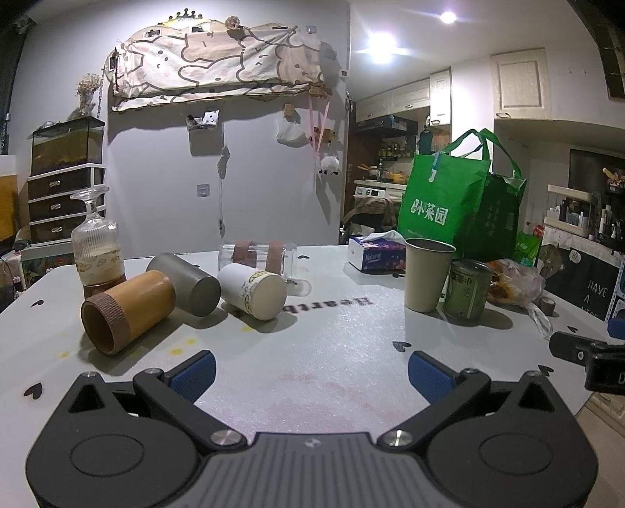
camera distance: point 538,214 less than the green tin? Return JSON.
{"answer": false}
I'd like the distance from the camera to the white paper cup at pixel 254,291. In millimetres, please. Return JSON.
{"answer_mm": 364}
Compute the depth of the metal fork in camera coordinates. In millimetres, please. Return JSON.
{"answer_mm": null}
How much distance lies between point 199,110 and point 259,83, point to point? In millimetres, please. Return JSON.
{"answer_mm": 285}
